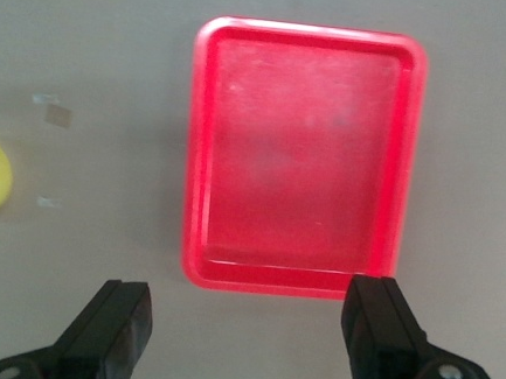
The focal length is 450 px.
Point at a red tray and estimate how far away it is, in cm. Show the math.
Pixel: (306, 109)
Edge pixels: (290, 294), (313, 25)
Size in pixels = √((313 - 290)² + (294 - 25)²) = 270 px
Actual size ≈ 32.8 cm
Depth = focal length × actual size / size in pixels = 450 × 32.8 / 270 = 54.7 cm
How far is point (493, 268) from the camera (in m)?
0.598
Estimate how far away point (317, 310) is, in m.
0.606
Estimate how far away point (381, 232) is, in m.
0.574
